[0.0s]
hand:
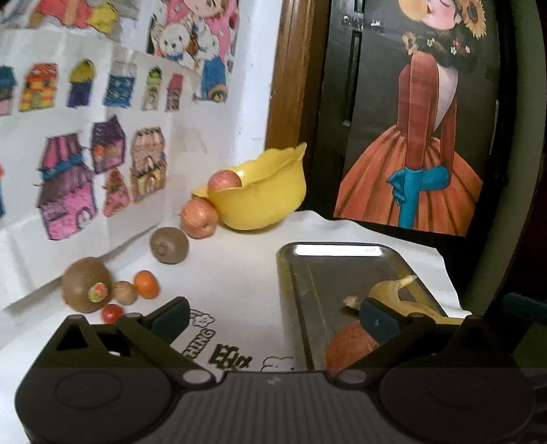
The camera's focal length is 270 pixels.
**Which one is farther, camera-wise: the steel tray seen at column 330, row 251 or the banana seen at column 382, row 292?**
the steel tray

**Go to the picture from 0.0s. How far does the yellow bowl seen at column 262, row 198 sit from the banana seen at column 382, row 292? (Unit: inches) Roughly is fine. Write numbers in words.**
nine inches

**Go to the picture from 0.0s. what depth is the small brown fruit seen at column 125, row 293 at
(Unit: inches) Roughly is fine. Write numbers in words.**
ten inches

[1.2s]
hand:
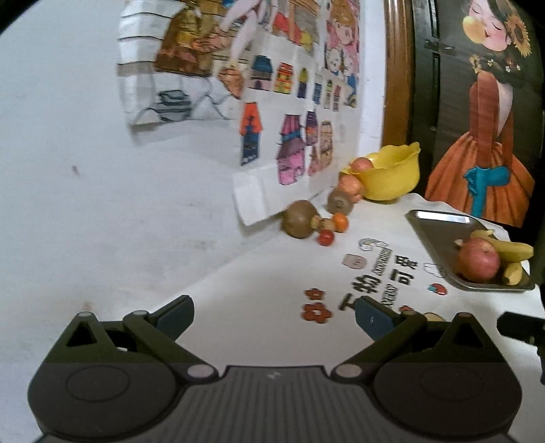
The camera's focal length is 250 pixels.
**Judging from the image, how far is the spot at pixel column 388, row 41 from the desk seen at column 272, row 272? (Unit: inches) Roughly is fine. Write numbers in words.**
thirty inches

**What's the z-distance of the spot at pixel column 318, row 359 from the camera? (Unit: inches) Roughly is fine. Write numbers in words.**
eight inches

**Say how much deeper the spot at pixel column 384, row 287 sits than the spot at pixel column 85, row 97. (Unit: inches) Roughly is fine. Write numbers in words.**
seven inches

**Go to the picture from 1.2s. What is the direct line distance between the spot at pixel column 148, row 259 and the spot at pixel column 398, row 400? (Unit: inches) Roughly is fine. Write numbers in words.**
nine inches

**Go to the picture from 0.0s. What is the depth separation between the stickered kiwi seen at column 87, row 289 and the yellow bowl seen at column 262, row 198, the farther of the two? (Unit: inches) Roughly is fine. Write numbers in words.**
eight inches

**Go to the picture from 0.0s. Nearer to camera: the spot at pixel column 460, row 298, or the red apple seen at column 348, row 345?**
the red apple seen at column 348, row 345

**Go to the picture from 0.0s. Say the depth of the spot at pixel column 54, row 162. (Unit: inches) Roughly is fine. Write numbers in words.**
eight inches

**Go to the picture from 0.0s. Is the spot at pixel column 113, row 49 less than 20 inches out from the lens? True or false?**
true

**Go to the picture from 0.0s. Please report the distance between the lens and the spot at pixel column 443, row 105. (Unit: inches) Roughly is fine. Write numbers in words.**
twenty-eight inches

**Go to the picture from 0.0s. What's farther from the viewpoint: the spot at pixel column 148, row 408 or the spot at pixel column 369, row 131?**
the spot at pixel column 369, row 131

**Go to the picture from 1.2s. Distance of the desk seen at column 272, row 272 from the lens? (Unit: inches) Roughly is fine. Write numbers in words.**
twelve inches

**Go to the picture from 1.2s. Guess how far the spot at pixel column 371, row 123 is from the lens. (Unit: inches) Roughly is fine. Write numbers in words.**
twenty-seven inches

